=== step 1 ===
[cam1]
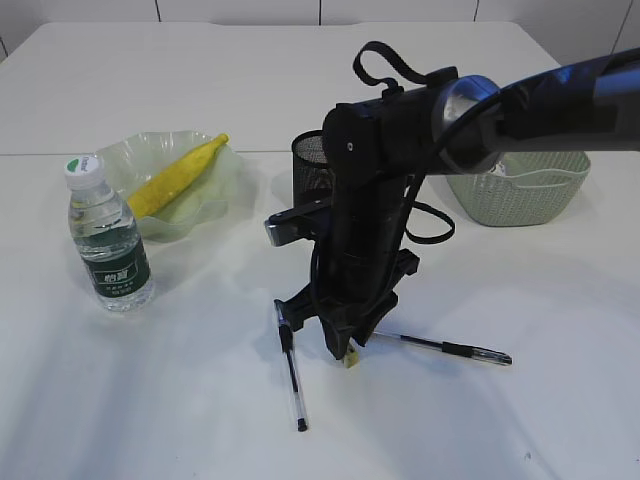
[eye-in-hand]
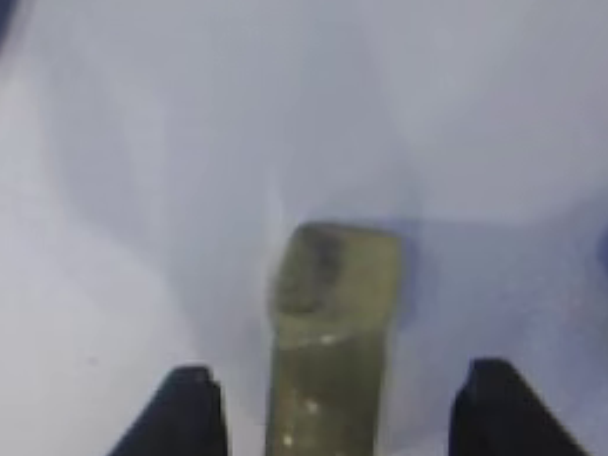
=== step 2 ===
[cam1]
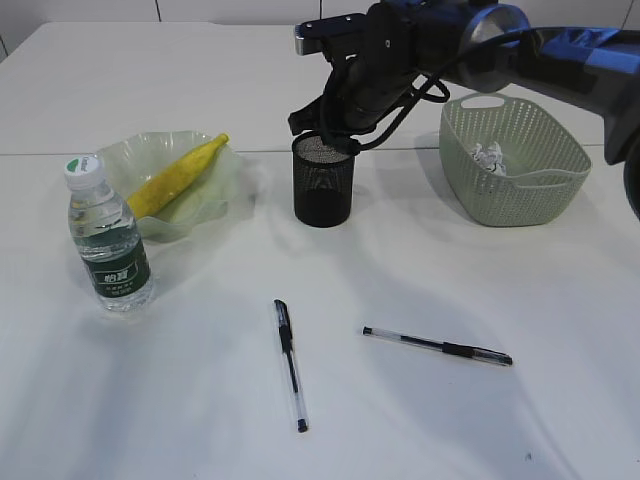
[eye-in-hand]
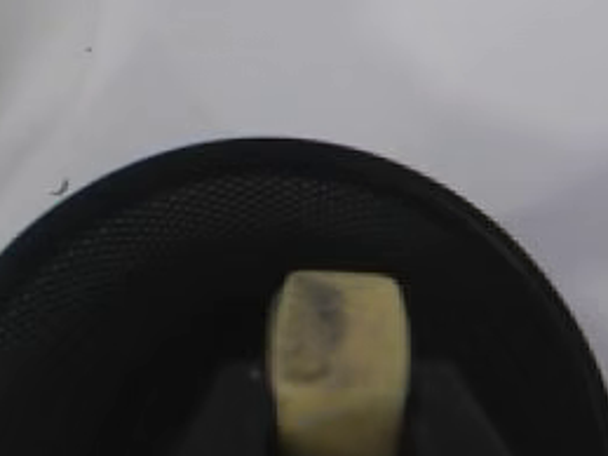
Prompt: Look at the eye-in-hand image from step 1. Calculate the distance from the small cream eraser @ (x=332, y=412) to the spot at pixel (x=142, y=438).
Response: 2.3 cm

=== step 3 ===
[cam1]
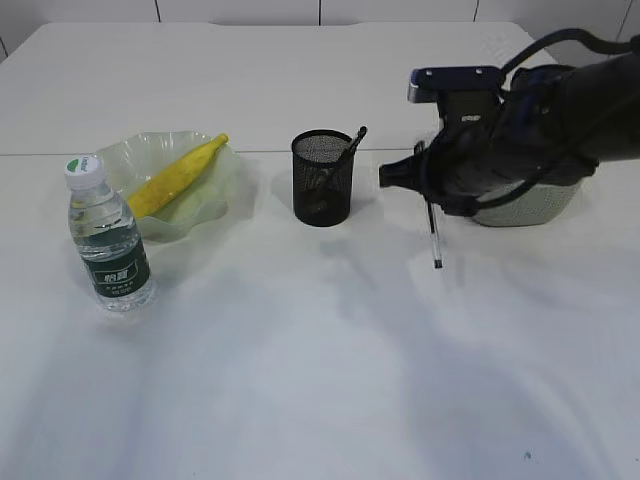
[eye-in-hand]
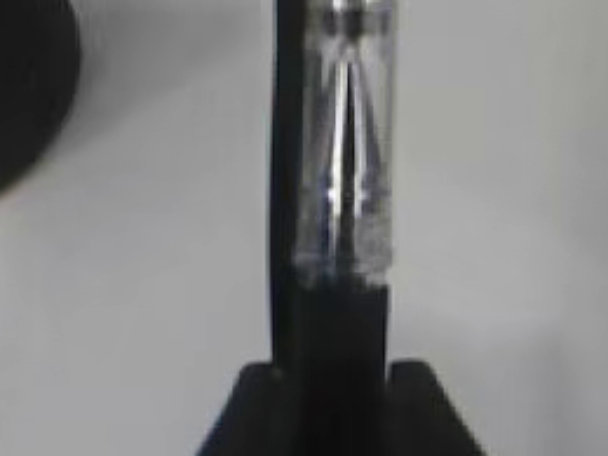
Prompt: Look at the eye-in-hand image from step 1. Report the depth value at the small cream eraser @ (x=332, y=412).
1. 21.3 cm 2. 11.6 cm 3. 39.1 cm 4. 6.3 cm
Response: 2.

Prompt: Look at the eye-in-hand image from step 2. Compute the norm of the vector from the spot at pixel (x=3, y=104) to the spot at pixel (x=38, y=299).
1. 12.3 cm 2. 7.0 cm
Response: 1.

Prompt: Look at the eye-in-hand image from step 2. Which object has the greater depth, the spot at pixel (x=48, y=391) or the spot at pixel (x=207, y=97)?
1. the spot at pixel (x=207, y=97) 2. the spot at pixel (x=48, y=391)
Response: 1.

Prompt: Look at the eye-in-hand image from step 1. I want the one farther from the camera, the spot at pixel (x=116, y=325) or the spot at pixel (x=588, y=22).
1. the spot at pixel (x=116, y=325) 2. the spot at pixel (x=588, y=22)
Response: 1.

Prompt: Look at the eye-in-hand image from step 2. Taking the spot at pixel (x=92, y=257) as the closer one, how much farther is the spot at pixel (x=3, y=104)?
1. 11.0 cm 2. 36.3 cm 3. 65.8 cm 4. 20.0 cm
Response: 1.

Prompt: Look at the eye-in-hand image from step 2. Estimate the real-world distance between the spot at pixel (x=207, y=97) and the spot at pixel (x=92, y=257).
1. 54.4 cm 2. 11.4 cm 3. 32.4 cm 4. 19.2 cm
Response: 2.

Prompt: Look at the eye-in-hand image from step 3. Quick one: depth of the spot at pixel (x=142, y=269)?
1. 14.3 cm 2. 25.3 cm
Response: 2.

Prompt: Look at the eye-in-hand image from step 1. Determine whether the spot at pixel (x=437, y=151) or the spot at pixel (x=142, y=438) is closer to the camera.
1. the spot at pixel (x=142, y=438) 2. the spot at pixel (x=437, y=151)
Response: 1.

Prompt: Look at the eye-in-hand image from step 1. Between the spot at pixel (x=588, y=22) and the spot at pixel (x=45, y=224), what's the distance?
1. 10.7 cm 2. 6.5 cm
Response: 2.

